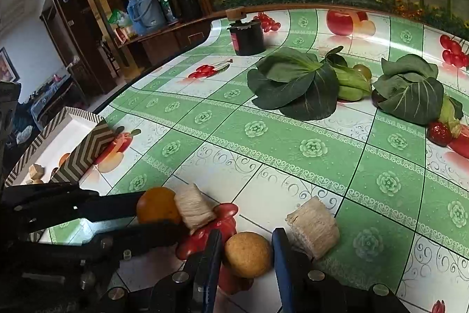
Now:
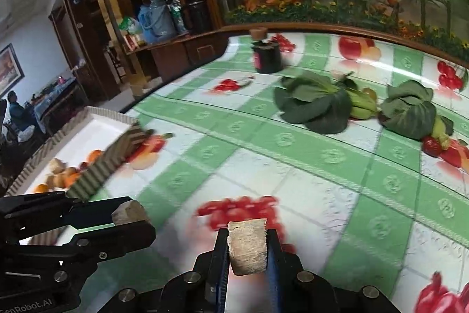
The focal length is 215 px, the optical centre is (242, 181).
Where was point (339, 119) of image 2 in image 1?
[323, 102]
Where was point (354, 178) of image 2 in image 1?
[338, 177]
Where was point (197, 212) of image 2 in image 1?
hidden
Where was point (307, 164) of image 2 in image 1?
[279, 160]
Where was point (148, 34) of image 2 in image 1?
[137, 25]
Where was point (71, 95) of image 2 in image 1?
[67, 93]
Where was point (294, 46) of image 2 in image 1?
[279, 24]
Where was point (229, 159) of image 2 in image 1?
[190, 157]
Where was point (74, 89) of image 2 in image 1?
[70, 86]
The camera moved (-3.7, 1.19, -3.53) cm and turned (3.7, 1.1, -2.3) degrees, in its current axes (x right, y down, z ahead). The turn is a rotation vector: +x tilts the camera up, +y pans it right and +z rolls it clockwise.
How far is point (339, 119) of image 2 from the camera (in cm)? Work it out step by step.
In image 1: (323, 102)
Lens distortion: too large to triangulate
Depth ≈ 23.8 cm
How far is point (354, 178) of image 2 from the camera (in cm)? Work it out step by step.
In image 1: (338, 177)
Lens distortion: too large to triangulate
Depth ≈ 18.3 cm
